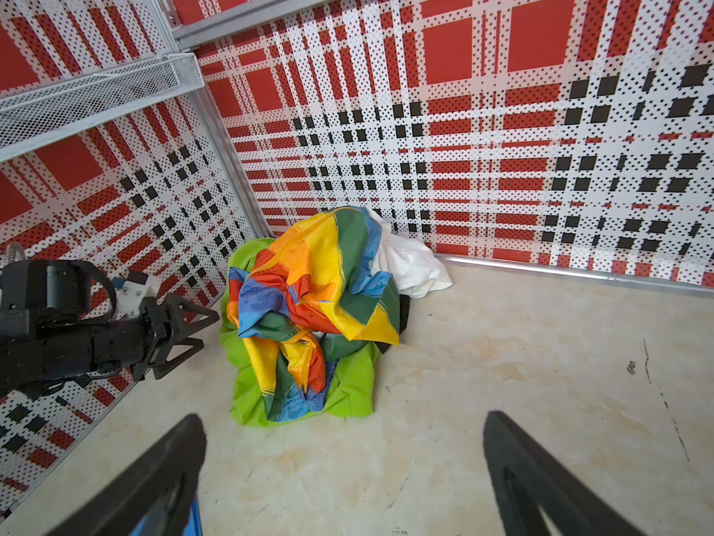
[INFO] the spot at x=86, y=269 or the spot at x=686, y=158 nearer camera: The spot at x=86, y=269.
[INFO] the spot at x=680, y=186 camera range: 43.6 cm.
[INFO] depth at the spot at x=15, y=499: 47.5 cm.
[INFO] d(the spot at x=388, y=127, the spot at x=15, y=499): 85.9 cm.
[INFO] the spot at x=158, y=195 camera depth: 61.1 cm.
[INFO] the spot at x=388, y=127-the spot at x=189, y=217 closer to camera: The spot at x=388, y=127.
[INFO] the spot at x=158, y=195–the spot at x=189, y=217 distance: 8.2 cm.
